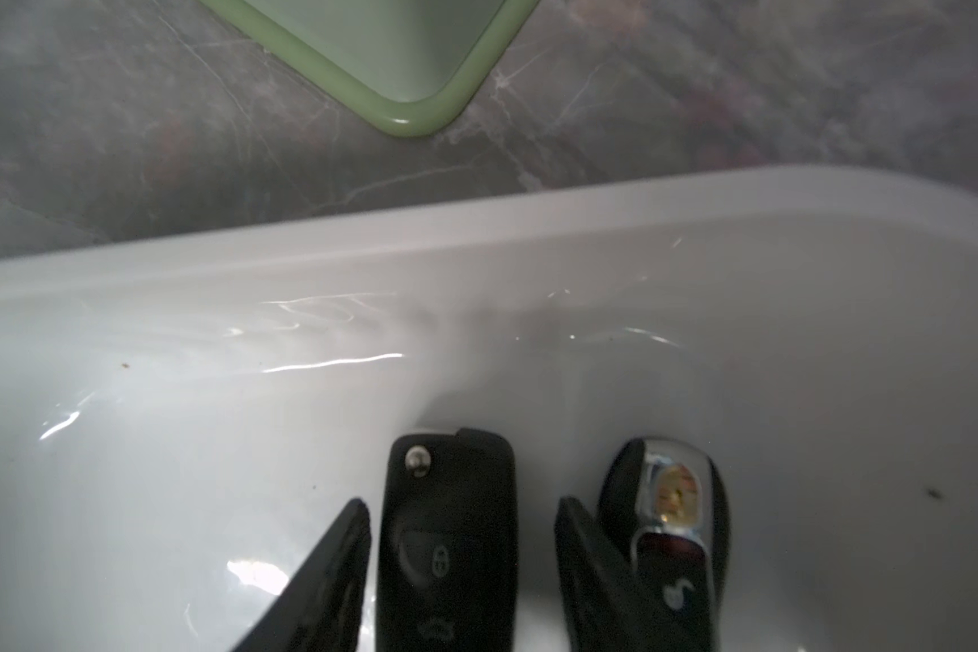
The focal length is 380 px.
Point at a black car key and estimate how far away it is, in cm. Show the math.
Position in the image: (448, 537)
Opposite edges: (379, 540), (517, 540)
Size in the image = 517 − 379 = 138 px
Actual size ≈ 3.2 cm
Depth = focal length × actual size ÷ size in the image = 380 × 3.2 ÷ 138 = 8.8 cm
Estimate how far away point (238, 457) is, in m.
0.113
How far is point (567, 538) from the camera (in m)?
0.081
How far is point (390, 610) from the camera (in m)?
0.087
